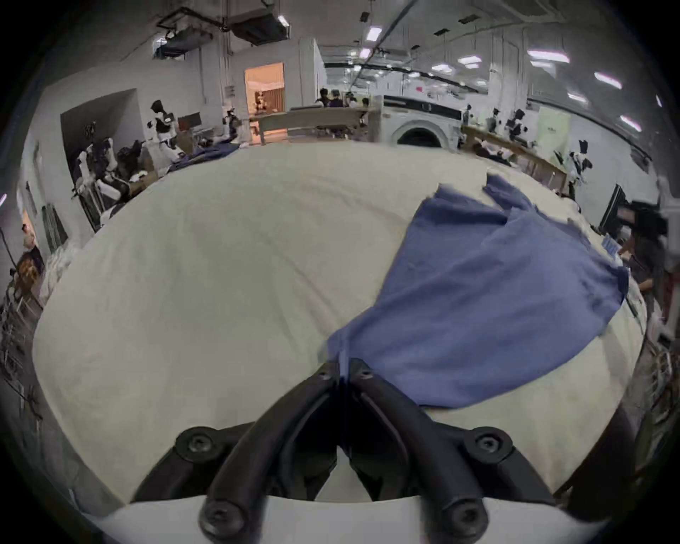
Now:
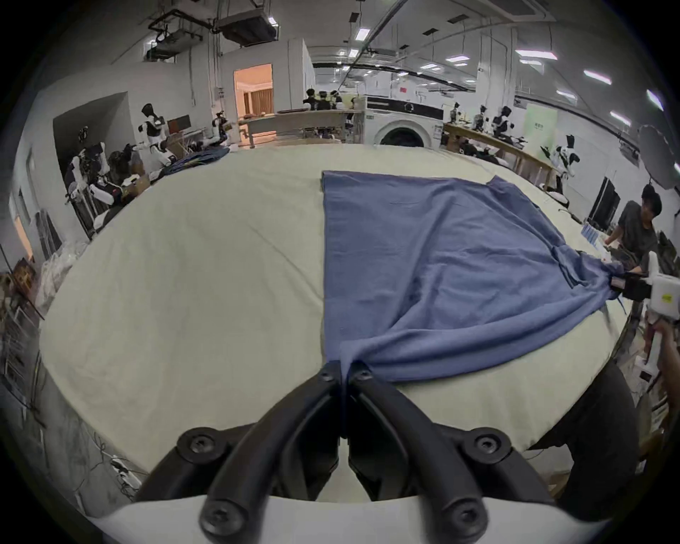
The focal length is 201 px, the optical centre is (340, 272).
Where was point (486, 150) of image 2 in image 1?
[499, 154]
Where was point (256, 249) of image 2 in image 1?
[266, 264]
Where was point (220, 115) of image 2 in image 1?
[231, 112]
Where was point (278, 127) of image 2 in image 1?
[290, 125]
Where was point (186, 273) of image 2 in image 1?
[180, 291]
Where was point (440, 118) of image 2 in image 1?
[458, 119]
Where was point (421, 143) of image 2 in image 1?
[438, 144]
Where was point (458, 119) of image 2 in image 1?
[470, 122]
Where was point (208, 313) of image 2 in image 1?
[205, 351]
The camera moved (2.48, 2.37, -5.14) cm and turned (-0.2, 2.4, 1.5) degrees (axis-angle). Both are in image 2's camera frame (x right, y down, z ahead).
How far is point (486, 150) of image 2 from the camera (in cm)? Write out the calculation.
Match in image 1: (499, 154)
Lens distortion: too large to triangulate
Estimated depth ≈ 295.8 cm
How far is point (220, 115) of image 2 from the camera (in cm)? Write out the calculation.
Match in image 1: (231, 112)
Lens distortion: too large to triangulate
Estimated depth ≈ 231.8 cm
